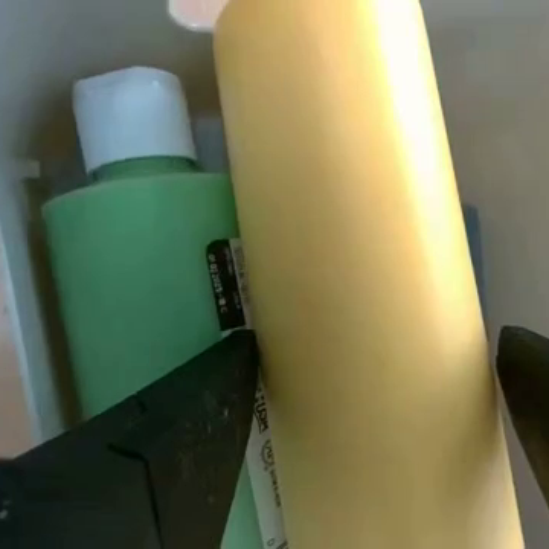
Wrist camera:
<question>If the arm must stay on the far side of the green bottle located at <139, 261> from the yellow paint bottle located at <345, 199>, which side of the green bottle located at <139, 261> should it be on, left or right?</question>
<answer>left</answer>
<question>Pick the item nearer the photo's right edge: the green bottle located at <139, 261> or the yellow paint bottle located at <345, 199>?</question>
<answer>the yellow paint bottle</answer>
